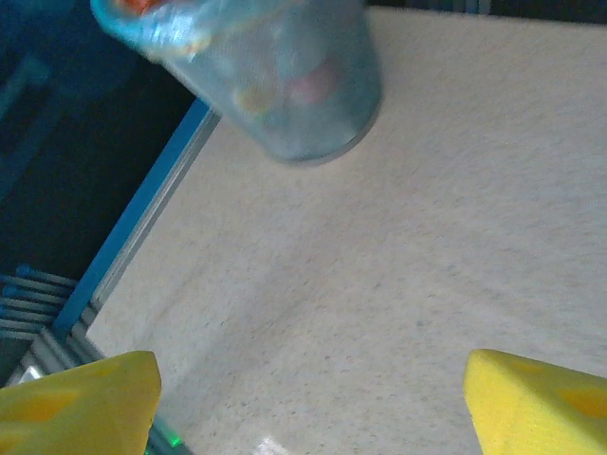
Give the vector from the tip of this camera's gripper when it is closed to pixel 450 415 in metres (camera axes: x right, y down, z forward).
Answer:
(0.144, 0.151, 0.276)

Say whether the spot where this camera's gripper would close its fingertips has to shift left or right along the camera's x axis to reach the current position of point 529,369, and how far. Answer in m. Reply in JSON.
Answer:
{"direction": "right", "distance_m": 0.046}

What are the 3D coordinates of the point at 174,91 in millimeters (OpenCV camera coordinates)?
(-241, -259, 684)

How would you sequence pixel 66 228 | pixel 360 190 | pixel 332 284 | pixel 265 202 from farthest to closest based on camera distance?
pixel 66 228
pixel 265 202
pixel 360 190
pixel 332 284

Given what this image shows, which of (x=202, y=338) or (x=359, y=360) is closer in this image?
(x=359, y=360)

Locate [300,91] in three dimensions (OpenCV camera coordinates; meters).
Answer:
(-0.005, -0.151, 0.400)

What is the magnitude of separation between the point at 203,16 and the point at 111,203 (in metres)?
0.483

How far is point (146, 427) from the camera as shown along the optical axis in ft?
0.286

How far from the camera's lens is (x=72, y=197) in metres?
0.612

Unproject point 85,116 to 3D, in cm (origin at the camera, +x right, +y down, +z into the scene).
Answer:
(-34.6, -18.2, 58.0)

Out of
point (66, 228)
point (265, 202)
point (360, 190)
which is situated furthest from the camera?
point (66, 228)

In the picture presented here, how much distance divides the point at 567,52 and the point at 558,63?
0.018 metres

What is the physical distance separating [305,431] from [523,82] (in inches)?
19.54

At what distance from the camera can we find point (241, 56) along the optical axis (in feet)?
1.111

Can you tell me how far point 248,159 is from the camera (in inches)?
23.55

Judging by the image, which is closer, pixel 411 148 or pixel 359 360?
pixel 359 360

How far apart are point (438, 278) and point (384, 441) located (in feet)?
0.601

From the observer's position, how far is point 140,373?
8.3 centimetres

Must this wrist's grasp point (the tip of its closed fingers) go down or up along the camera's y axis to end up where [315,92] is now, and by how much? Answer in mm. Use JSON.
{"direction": "up", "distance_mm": 188}

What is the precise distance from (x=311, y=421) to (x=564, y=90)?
48.7cm

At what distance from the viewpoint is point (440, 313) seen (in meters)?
0.407

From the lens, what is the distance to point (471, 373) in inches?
3.54

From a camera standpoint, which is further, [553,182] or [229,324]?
[229,324]

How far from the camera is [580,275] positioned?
1.203ft

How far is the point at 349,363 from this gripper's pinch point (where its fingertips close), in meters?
0.357

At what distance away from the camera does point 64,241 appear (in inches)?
24.79

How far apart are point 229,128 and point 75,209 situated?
29.6 centimetres
